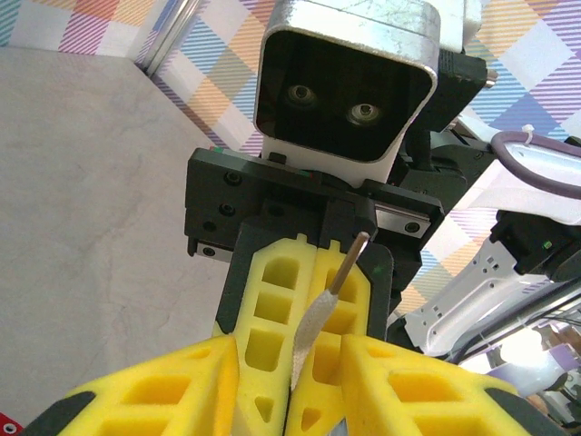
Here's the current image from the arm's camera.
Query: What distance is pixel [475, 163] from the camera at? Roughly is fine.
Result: 23 cm
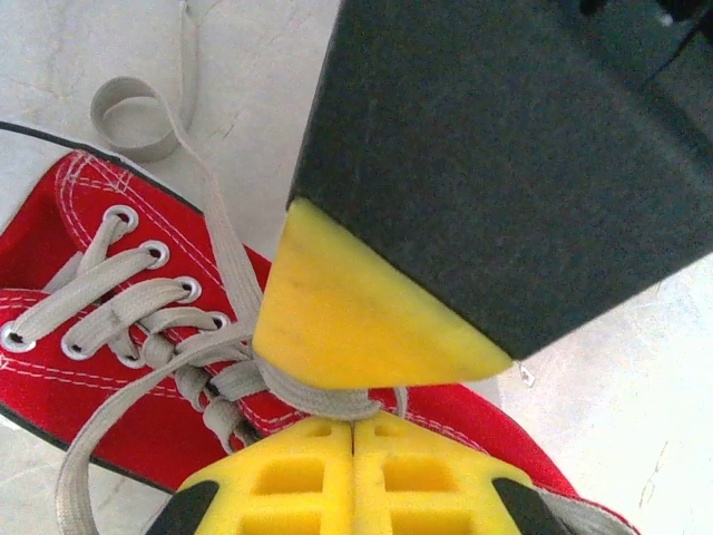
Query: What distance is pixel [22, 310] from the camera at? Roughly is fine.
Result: 12 cm
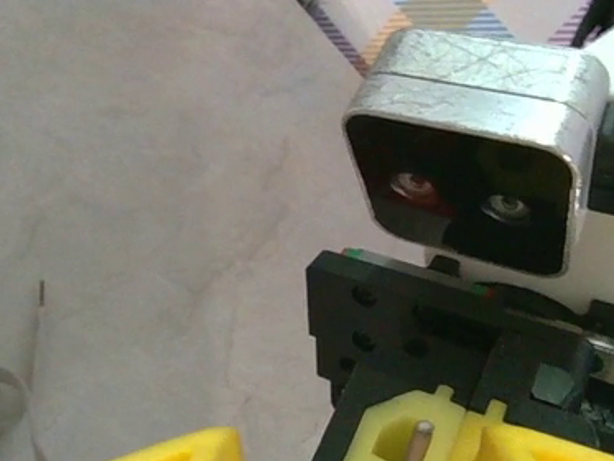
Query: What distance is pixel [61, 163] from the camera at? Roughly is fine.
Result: 46 cm
